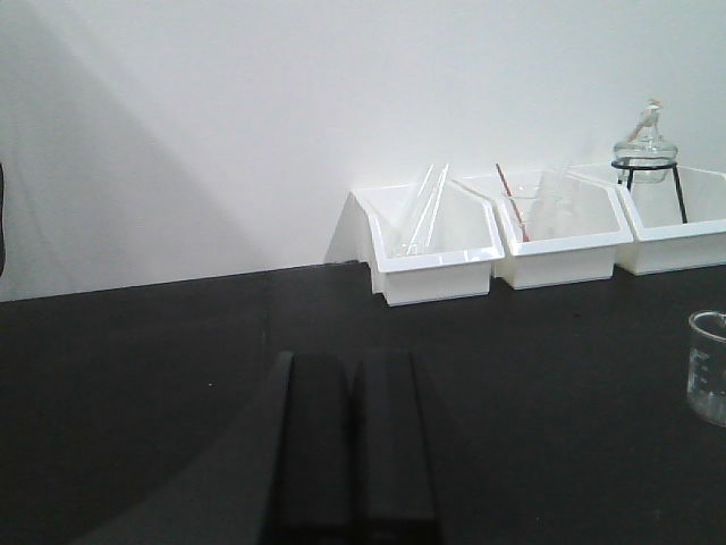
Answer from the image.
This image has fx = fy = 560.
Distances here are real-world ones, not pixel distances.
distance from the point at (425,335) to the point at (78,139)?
557 mm
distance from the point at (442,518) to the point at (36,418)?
552 mm
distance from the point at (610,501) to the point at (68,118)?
779 mm
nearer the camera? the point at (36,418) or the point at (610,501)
the point at (610,501)
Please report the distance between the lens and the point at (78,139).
794 mm
